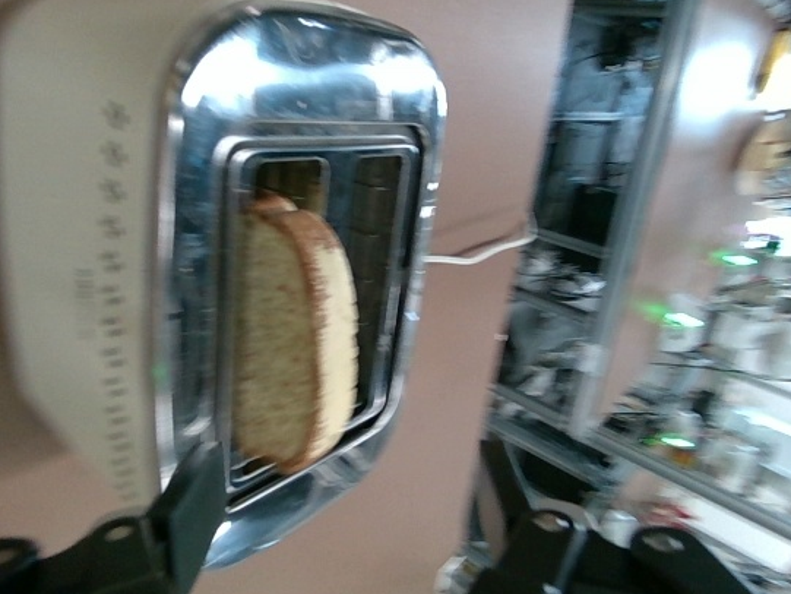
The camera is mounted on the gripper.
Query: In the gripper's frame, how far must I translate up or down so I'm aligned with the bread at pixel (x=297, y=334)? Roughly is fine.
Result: You'd move 1 inch up.
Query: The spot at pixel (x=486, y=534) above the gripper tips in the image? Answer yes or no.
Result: No.
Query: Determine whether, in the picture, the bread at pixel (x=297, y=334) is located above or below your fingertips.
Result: In the picture, the bread at pixel (x=297, y=334) is above the fingertips.
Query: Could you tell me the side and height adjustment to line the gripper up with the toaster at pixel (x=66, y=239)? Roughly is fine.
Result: Shift 5 inches left and 2 inches up.
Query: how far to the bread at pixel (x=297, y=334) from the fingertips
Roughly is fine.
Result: 2 inches away.
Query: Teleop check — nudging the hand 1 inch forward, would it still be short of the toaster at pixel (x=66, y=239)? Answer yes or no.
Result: yes
